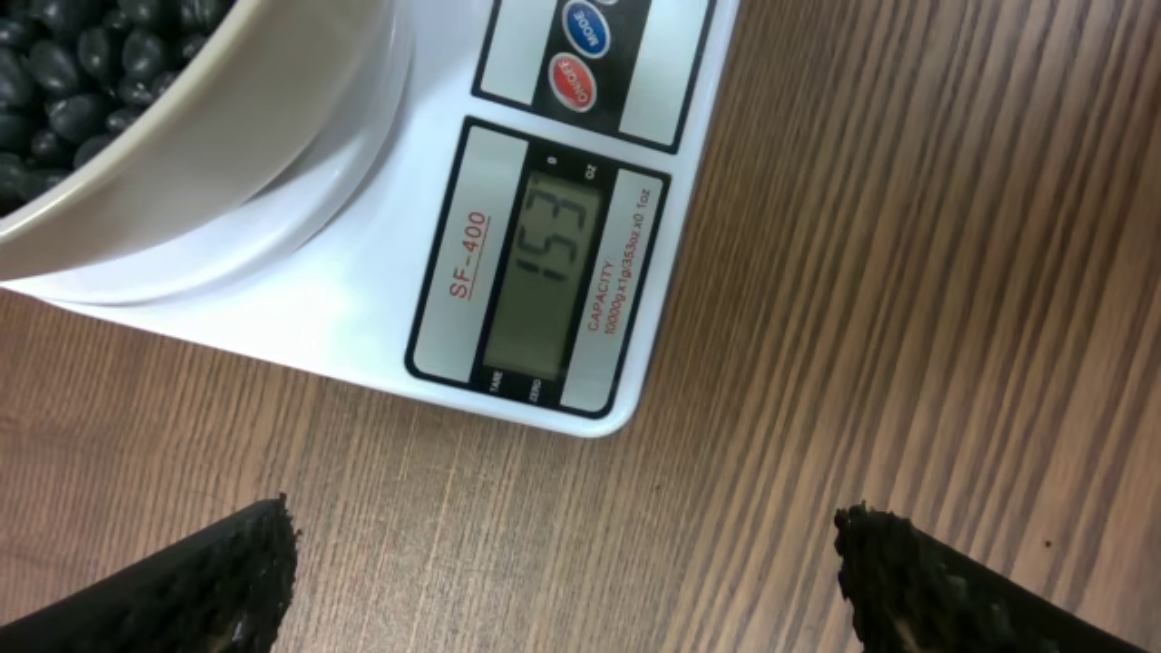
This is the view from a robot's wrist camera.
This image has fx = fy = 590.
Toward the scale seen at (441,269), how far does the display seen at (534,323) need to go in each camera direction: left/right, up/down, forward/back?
Left 2.3 cm, up 1.4 cm, back 0.3 cm
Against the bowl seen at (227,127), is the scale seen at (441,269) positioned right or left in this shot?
Right
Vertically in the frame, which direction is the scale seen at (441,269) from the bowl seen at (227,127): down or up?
Down
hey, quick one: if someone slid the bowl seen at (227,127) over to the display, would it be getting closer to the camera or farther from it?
Farther
